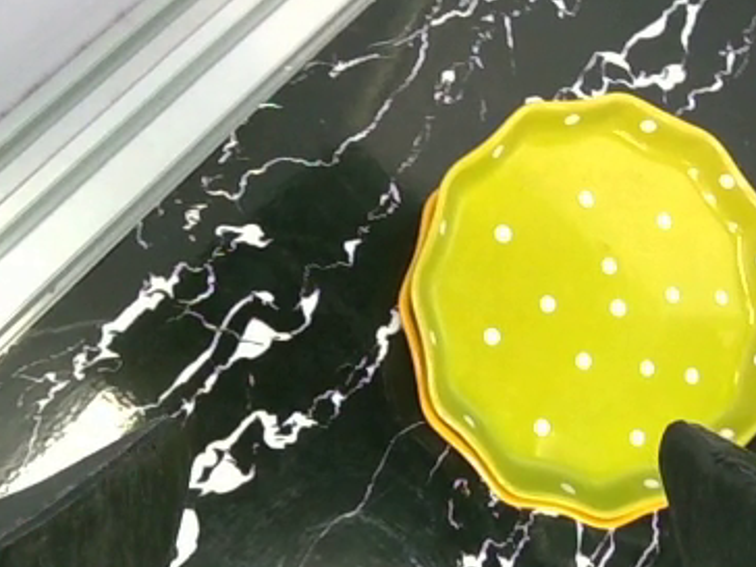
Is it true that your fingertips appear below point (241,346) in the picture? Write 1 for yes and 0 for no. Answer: 1
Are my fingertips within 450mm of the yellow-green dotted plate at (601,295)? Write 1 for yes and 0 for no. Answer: 1
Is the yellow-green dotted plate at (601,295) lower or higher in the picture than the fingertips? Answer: higher
